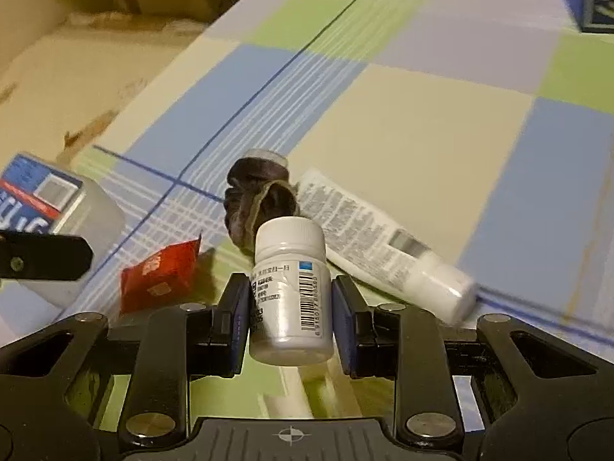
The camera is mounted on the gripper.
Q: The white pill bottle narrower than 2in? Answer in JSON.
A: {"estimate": true}
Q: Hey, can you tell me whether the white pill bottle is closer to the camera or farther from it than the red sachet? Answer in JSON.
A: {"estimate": "closer"}
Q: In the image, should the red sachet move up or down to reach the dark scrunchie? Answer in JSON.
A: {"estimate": "up"}
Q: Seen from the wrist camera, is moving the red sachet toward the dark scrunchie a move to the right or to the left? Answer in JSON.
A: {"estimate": "right"}
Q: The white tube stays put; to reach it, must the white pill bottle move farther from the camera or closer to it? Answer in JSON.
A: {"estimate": "farther"}
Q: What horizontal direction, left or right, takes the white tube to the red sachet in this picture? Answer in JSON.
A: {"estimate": "left"}
